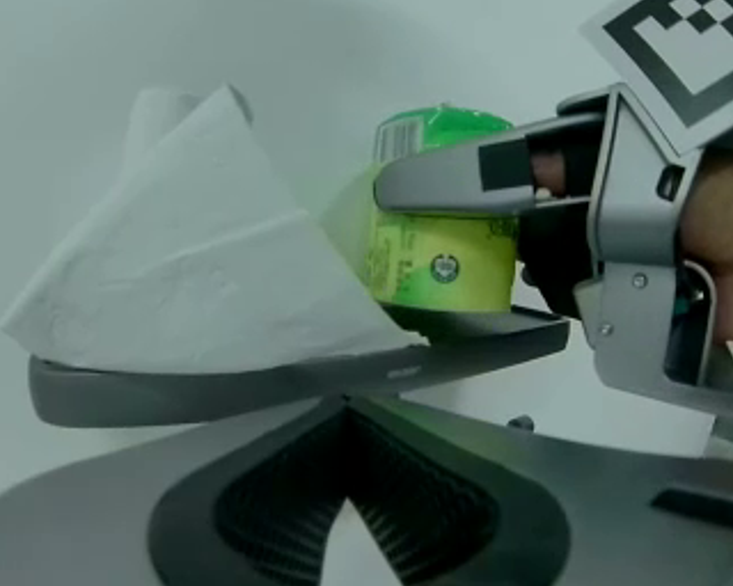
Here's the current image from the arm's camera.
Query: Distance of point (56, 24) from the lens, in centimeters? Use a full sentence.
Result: From the viewpoint of this photo, point (56, 24) is 12.1 centimetres away.
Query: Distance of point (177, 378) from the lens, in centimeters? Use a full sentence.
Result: From the viewpoint of this photo, point (177, 378) is 10.7 centimetres away.
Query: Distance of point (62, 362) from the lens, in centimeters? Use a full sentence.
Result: From the viewpoint of this photo, point (62, 362) is 9.0 centimetres away.
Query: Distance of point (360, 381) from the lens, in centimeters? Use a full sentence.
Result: From the viewpoint of this photo, point (360, 381) is 14.2 centimetres away.
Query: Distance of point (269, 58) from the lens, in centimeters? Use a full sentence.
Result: From the viewpoint of this photo, point (269, 58) is 18.7 centimetres away.
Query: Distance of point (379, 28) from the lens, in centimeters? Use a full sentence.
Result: From the viewpoint of this photo, point (379, 28) is 21.7 centimetres away.
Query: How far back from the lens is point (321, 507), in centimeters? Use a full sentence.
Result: In camera coordinates, point (321, 507) has a depth of 10.0 centimetres.
